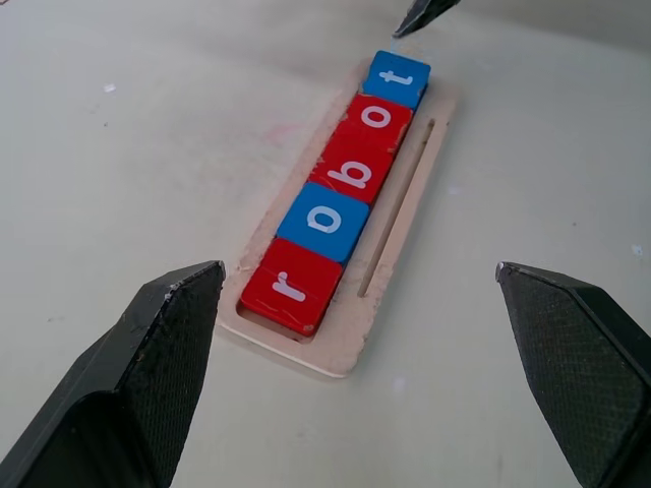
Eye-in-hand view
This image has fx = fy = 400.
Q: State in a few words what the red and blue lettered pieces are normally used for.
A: Spelling out words
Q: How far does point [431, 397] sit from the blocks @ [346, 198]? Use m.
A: Approximately 0.088m
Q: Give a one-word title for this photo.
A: Spelling
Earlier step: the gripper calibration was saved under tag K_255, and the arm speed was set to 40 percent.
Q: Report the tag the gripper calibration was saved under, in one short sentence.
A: The gripper calibration was saved under tag K_255.
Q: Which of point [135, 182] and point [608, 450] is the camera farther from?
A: Point [135, 182]
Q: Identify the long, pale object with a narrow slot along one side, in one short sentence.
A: It is a wooden tray that holds a row of letter tiles.
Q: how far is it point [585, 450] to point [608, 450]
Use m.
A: Approximately 0.007m
